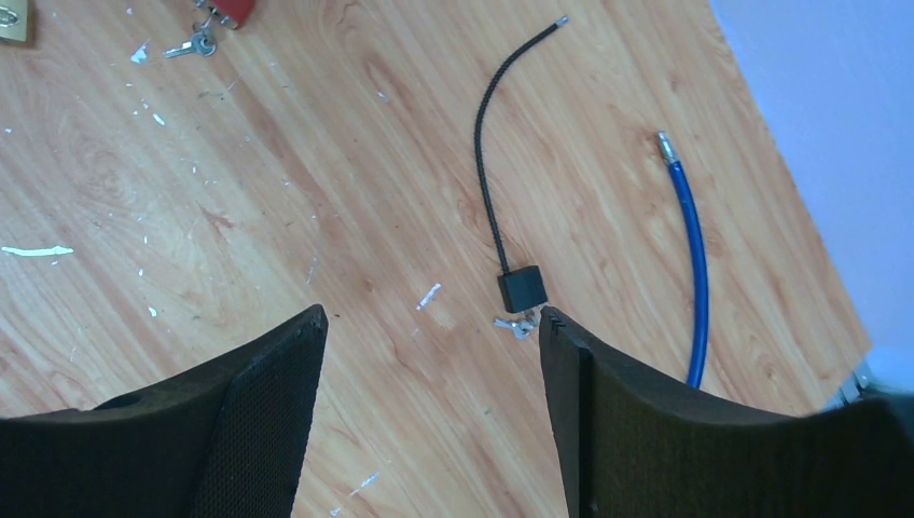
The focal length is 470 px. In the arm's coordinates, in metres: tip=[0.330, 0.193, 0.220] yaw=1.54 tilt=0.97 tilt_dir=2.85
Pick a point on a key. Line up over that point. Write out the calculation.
Key: at (517, 324)
Spot straight below the gripper: (345, 296)
Gap right in the image ≈ 0.141 m
Gap up in the image ≈ -0.024 m
Image right, in the arm's axes = (cos(yaw), sin(yaw)) = (cos(1.54), sin(1.54)) = (0.031, 1.000)
Image up, in the arm's axes = (-sin(yaw), cos(yaw)) = (-1.000, 0.031)
Move = gap right * image right + gap up * image up = 0.141 * (0.031, 1.000) + (-0.024) * (-1.000, 0.031) = (0.028, 0.140) m
New position = tip + move = (0.330, 0.193) + (0.028, 0.140) = (0.358, 0.333) m
Distance to move = sqrt(0.028^2 + 0.140^2) = 0.143 m
Lined up already (within 0.02 m)? 0.143 >= 0.02, so no
